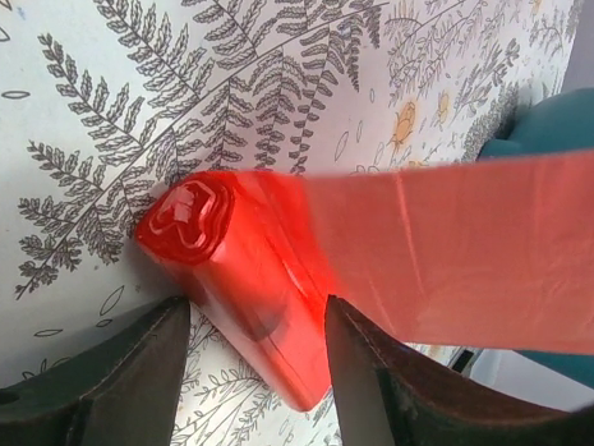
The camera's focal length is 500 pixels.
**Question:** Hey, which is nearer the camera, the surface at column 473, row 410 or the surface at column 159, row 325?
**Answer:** The surface at column 473, row 410

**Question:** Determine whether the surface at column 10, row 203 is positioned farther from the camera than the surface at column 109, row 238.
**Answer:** No

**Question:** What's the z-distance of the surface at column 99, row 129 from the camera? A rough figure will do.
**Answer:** 108 mm

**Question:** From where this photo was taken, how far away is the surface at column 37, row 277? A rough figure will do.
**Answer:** 105 mm

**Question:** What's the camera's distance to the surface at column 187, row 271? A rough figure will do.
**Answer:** 123 mm

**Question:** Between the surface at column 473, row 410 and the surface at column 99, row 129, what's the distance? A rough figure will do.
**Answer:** 90 mm

